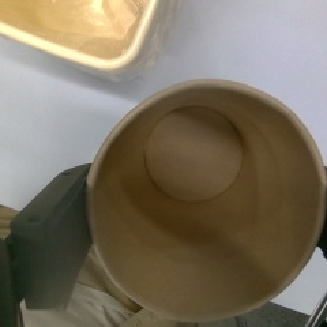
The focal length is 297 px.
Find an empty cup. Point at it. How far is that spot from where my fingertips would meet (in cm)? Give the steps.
Where the fingertips would meet: at (197, 180), depth ≈ 11.2 cm
Empty cup: at (206, 204), depth ≈ 17.7 cm
Forward = object depth - fingertip depth = 17.7 - 11.2 = 6.5 cm
Right of the fingertips ≈ 1.1 cm
Down from the fingertips ≈ 1.8 cm
Total distance = sqrt(forward^2 + right^2 + down^2) = sqrt(6.5^2 + 1.1^2 + 1.8^2) = 6.8 cm
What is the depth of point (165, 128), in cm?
17.2
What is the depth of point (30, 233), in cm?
6.5
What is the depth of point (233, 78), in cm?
36.8
